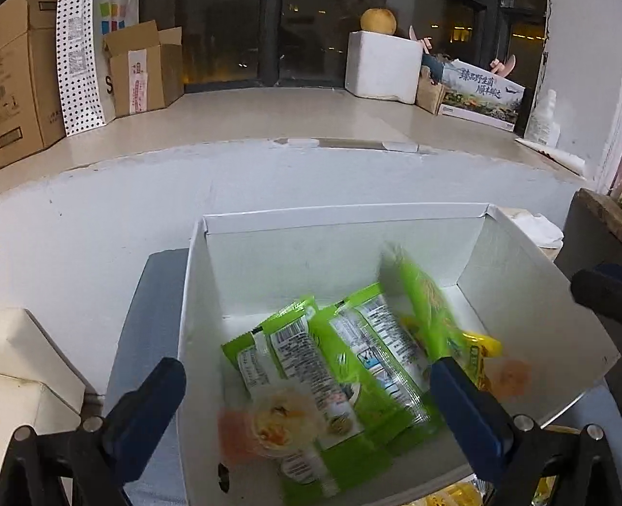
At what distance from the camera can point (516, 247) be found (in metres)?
0.24

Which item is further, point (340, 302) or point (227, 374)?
point (340, 302)

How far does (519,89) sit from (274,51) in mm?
698

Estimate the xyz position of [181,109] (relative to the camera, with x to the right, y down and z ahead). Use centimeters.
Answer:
(-26.3, -30.0, 52.1)

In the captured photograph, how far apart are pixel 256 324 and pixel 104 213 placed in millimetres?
274

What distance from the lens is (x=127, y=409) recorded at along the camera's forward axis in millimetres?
65

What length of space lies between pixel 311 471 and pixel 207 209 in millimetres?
324

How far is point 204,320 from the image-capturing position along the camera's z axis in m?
0.18

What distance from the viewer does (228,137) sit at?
34.7 cm

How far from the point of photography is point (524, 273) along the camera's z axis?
0.761 ft

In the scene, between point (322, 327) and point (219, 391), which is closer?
point (219, 391)

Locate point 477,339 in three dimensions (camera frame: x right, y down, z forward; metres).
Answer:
(0.161, 0.080, 0.245)

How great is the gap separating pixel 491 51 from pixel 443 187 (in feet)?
2.56

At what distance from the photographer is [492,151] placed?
1.420ft

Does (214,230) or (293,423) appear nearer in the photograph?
(293,423)

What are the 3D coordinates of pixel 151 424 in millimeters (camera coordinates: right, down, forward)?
(-48, 51, 69)

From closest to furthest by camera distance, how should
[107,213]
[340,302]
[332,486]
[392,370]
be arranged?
1. [332,486]
2. [392,370]
3. [340,302]
4. [107,213]

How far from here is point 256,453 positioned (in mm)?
170

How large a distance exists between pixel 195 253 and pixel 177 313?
137 millimetres

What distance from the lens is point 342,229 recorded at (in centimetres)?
24.8

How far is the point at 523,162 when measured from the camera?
0.42 m

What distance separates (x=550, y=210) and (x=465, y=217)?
42.3cm

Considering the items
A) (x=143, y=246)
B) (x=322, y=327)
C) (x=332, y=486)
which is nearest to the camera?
(x=332, y=486)
